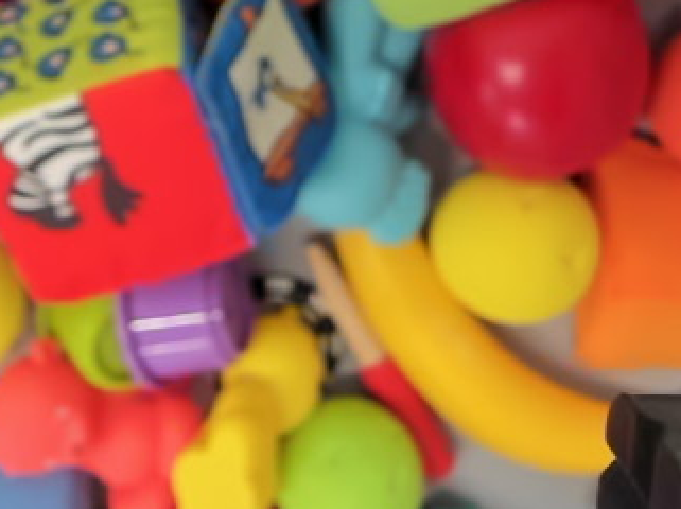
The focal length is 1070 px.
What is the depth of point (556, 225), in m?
0.405
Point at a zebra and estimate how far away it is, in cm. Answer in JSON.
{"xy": [81, 121], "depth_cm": 31.4}
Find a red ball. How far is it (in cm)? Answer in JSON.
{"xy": [542, 79], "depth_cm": 37.0}
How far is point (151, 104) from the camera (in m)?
0.313
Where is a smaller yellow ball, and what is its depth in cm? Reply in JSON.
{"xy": [516, 244], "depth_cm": 40.6}
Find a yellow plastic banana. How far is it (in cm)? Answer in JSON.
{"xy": [463, 361], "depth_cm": 43.3}
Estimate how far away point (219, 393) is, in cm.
45.8
